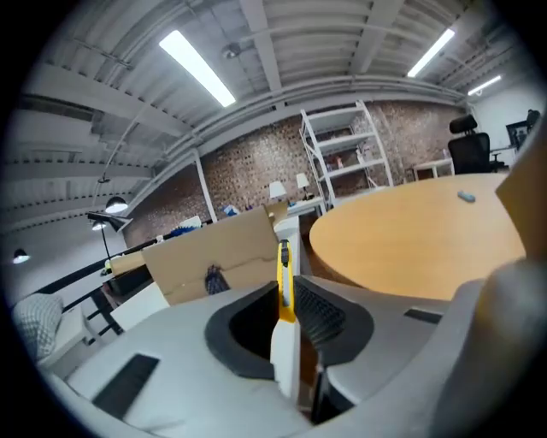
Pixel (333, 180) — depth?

It's 2.12 meters away.

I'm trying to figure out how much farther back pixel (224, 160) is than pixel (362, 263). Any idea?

The gap is 1.99 meters.

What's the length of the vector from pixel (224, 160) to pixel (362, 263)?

About 2.60 meters.

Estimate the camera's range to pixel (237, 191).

That's 2.28 meters.

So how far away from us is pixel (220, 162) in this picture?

Depth: 2.20 meters.

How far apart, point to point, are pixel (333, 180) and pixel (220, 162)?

They're about 2.10 meters apart.

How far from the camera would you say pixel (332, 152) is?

Approximately 2.01 meters.

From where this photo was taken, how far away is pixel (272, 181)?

That's 2.22 meters.

